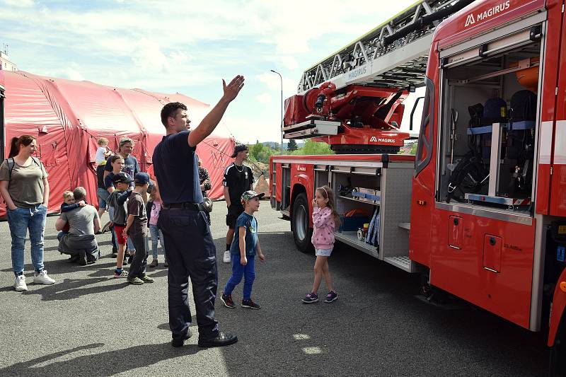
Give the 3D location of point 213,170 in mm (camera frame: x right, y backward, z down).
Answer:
(-2623, -16766, -692)

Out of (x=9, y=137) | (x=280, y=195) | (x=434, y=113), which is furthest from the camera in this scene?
(x=9, y=137)

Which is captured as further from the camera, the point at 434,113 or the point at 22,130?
the point at 22,130

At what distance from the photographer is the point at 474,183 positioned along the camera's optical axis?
4.08 meters

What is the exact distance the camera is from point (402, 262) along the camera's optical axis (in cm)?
491

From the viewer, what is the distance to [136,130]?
566 inches

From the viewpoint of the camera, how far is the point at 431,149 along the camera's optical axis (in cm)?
426

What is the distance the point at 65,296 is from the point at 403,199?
4.21m

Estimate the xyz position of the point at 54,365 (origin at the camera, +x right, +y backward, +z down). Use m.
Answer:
(-1.86, -3.61, 1.43)

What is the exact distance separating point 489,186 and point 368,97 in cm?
464

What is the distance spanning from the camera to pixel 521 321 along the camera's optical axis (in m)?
3.16

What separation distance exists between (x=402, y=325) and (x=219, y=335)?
1.86 m

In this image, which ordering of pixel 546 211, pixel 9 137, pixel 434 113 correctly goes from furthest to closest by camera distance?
pixel 9 137, pixel 434 113, pixel 546 211

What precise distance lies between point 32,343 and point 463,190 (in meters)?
4.18

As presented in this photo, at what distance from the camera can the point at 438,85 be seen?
4164 mm

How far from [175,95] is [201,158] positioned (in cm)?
490

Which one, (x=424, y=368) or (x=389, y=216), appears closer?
(x=424, y=368)

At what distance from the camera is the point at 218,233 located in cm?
995

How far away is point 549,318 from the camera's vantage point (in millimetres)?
3023

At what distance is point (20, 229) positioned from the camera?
5.44 m

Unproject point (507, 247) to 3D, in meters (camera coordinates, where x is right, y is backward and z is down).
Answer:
(1.65, -3.27, 0.43)

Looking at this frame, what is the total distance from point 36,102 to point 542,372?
13.6 m
